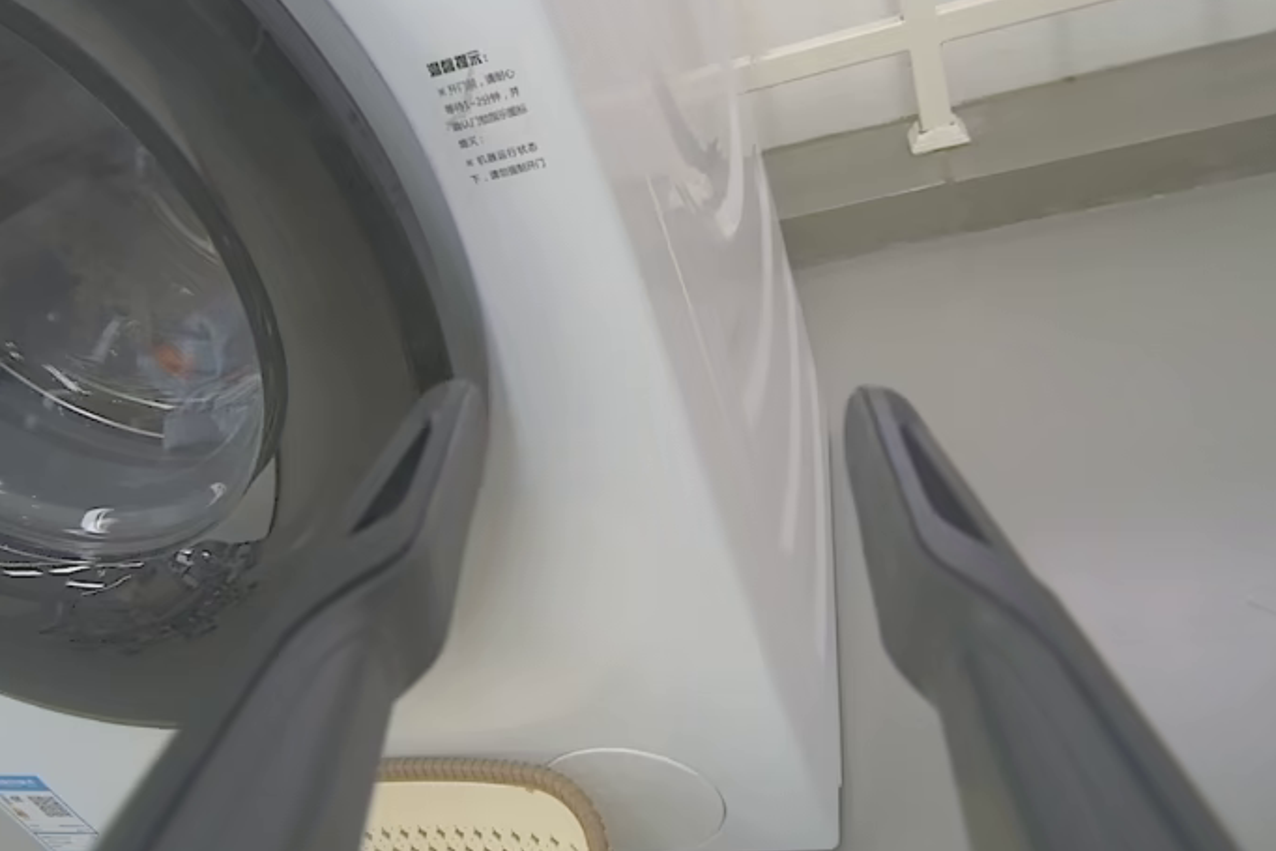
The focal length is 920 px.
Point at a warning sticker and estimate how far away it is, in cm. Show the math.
Location: (483, 107)
Edge pixels: (465, 52), (507, 178)
Size in the image = √((507 - 465)² + (178 - 52)²) = 133 px
Real size ≈ 4.6 cm
Depth = focal length · real size / size in the image = 920 · 4.6 / 133 = 31.8 cm
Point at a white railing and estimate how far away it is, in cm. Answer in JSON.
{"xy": [932, 17], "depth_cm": 115.7}
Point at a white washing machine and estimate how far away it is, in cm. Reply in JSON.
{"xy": [227, 148], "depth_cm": 31.1}
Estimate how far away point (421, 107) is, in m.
0.328
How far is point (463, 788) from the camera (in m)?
0.522
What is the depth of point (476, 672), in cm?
49.0
